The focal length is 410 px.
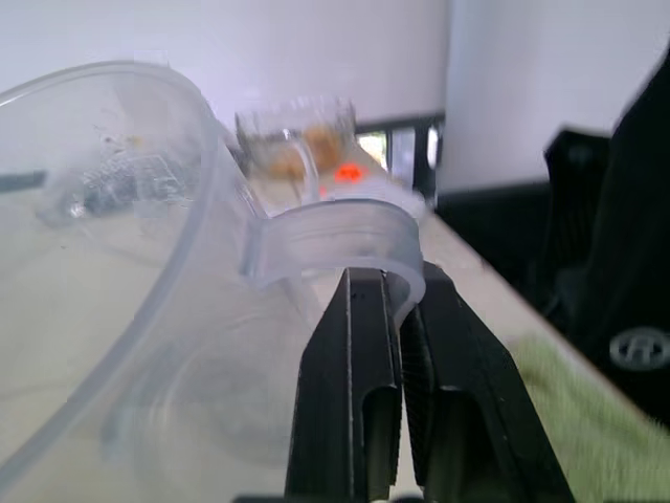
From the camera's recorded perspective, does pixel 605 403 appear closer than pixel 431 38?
Yes

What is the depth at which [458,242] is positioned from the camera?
412 mm

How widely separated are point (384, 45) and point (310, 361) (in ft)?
2.798

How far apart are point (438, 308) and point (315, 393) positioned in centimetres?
2.6

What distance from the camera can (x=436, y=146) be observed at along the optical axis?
92.2cm

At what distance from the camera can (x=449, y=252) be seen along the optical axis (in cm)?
39.2

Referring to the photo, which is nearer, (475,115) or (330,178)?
(330,178)

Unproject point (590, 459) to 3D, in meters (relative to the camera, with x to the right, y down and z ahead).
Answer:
(0.111, 0.090, 0.176)

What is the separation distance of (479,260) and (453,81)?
58.2cm

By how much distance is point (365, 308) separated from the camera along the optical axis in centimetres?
7.1

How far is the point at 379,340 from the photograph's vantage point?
0.066 m

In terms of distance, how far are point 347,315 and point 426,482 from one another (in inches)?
1.18

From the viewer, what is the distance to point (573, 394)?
0.672 ft

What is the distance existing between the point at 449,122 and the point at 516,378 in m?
0.883

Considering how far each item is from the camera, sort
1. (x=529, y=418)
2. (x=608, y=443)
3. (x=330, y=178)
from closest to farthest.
(x=529, y=418)
(x=608, y=443)
(x=330, y=178)

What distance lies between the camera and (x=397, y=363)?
0.064 meters

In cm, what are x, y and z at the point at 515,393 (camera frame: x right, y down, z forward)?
(2.7, 2.1, 6.1)

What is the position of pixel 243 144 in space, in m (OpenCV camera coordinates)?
(-0.117, -0.140, 0.552)

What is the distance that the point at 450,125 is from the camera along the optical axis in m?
0.874

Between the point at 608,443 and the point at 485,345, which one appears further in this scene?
the point at 608,443

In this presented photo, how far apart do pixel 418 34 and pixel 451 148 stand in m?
0.240

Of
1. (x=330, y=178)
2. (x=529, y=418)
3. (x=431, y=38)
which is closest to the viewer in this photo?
(x=529, y=418)

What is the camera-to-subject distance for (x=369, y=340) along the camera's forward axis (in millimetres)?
66
